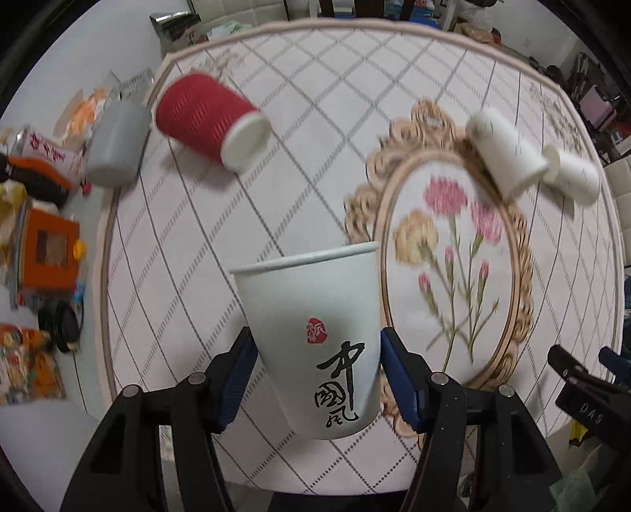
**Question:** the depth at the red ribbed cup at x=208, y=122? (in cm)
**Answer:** 16.9 centimeters

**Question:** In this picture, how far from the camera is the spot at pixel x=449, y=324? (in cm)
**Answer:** 19.5 centimeters

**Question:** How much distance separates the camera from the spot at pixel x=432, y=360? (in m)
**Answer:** 0.192 meters

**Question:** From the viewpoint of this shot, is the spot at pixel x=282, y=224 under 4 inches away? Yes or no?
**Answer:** no

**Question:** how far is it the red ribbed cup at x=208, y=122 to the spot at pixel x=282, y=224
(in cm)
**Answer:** 11.9 centimeters

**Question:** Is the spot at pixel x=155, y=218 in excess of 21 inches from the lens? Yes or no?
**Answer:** no

